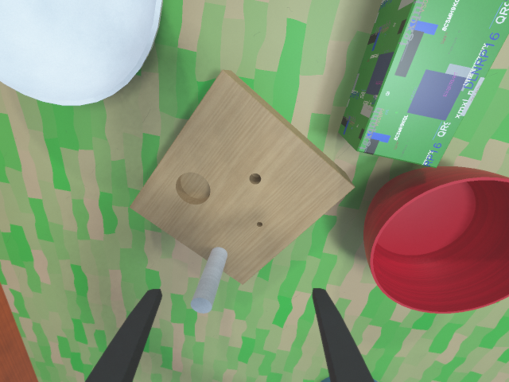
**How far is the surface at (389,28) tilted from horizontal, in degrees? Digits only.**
90

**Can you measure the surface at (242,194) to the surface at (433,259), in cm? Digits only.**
18

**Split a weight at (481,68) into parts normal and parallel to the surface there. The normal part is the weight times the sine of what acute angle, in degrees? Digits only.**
90

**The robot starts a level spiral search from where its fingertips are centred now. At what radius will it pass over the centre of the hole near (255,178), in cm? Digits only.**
3

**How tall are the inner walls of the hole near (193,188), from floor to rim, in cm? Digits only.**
1

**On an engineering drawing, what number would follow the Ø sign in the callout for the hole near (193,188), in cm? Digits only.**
3

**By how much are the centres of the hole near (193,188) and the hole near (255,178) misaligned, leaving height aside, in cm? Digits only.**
5

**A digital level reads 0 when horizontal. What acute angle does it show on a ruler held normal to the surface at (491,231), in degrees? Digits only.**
19

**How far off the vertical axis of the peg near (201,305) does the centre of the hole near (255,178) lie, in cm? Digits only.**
8

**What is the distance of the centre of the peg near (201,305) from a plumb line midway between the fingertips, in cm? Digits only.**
5

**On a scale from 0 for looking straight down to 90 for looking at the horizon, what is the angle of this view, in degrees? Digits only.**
25

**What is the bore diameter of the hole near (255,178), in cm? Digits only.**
1

